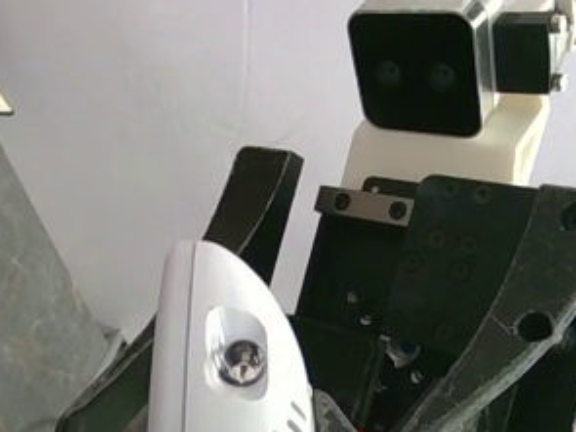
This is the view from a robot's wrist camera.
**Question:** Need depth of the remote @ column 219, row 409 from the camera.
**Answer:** around 0.081 m

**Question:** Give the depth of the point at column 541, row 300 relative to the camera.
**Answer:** around 0.182 m

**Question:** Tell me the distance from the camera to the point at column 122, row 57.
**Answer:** around 0.741 m

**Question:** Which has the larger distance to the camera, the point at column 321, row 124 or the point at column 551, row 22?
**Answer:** the point at column 321, row 124

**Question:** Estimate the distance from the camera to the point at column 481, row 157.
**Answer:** around 0.242 m

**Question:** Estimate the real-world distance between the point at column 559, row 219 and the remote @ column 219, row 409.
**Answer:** around 0.138 m

